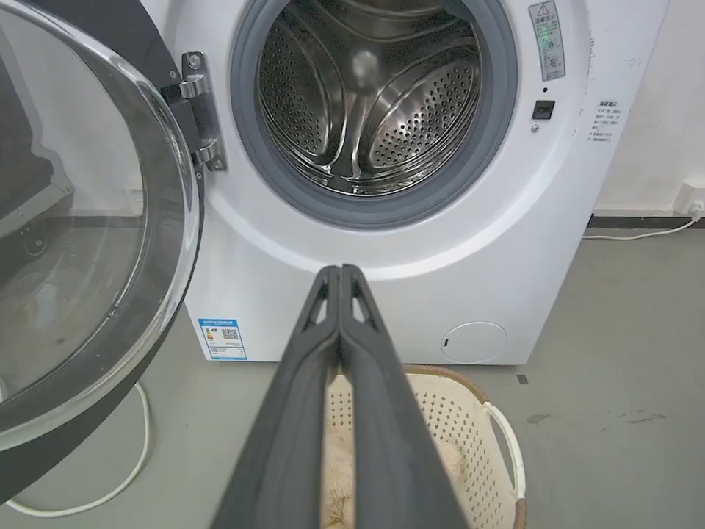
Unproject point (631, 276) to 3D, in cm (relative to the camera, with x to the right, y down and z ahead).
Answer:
(72.0, 3.2, 91.5)

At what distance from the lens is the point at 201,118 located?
1.392 ft

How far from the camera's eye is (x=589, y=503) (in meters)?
0.511

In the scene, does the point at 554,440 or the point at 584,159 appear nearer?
the point at 584,159

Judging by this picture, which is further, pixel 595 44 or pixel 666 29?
pixel 666 29

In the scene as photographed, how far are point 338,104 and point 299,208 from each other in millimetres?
371

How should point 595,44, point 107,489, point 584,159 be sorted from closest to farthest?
1. point 595,44
2. point 584,159
3. point 107,489

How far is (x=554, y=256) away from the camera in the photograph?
51.8 centimetres

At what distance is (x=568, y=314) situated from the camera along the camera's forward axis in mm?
816

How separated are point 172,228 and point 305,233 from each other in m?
0.223

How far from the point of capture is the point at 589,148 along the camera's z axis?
0.425 meters

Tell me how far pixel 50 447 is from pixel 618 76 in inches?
26.36

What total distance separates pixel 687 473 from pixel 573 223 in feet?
1.446

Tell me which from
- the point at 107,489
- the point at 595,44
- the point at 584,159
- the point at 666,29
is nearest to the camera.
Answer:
the point at 595,44

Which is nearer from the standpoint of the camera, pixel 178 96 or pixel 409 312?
pixel 178 96

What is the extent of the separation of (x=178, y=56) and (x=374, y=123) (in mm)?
478

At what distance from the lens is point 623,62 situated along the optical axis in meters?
0.368

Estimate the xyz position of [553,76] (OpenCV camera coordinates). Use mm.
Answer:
(228, -214, 397)

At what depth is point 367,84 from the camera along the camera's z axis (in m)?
0.748

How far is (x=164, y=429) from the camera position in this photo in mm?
602

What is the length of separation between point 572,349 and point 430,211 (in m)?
0.484

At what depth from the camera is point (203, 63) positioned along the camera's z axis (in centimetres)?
39.4

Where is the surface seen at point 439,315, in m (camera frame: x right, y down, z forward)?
(0.142, 0.085, 0.594)
